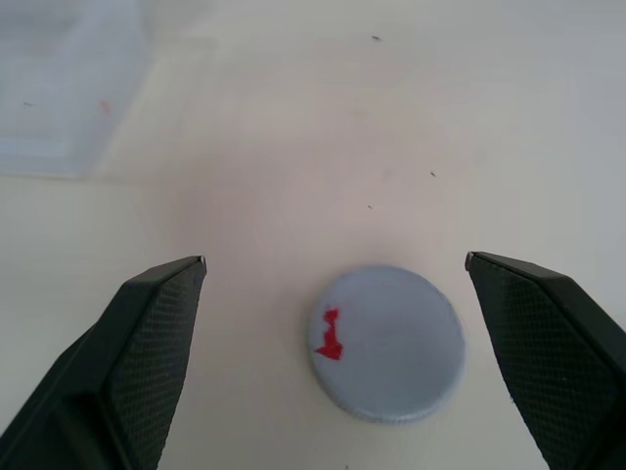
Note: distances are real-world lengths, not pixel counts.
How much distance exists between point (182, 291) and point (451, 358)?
0.084 metres

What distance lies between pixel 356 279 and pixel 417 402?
4.4 cm

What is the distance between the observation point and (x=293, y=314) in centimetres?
13.4

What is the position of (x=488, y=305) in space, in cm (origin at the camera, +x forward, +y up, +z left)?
(9.2, -1.7, -4.3)

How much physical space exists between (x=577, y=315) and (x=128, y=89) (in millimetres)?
232

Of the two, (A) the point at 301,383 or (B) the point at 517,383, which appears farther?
(A) the point at 301,383

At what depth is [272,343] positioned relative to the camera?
128 millimetres

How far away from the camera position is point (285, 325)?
5.19 inches

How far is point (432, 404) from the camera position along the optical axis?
0.113 meters

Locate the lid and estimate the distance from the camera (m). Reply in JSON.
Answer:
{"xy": [387, 342], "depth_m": 0.123}

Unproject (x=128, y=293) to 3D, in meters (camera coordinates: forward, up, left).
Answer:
(0.072, -0.011, 0.033)

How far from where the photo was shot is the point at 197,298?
95mm

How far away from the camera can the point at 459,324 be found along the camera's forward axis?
0.125 metres

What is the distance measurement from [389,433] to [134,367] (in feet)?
0.261

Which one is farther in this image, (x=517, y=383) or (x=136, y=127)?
(x=136, y=127)

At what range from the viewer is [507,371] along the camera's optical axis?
0.083 metres

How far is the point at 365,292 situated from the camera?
13.5 centimetres

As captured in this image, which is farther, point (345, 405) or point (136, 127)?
point (136, 127)
